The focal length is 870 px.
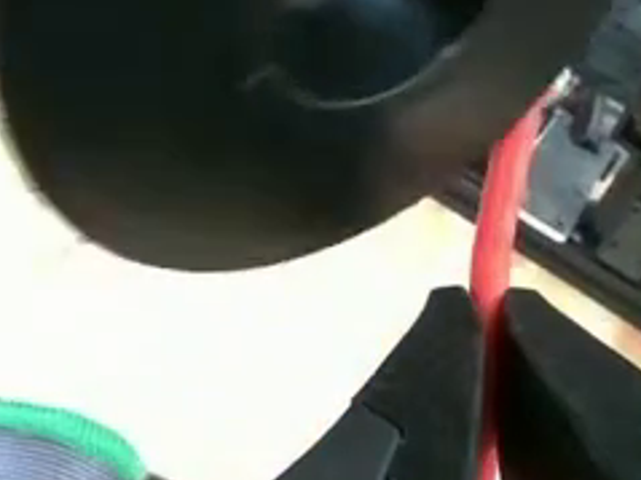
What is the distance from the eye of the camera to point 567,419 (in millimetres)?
69

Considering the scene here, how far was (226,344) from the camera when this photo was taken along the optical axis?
0.37 metres

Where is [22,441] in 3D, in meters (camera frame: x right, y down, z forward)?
(-0.061, 0.041, 0.188)

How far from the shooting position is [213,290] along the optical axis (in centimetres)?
39.4

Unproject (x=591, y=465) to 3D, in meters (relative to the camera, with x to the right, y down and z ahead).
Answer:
(0.020, 0.016, 0.063)

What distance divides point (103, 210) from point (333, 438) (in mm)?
25

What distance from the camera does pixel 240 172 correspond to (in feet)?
0.23

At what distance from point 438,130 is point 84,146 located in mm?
36

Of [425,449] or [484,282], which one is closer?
[425,449]

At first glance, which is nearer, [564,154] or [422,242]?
[422,242]

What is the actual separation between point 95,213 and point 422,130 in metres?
0.03

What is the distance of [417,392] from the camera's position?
0.244ft

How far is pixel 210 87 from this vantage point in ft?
0.20

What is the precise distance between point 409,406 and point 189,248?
0.02m

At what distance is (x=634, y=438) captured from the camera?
0.07 metres

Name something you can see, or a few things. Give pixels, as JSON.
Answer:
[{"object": "thin red cord", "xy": [497, 237]}]

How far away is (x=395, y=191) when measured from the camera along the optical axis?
86mm
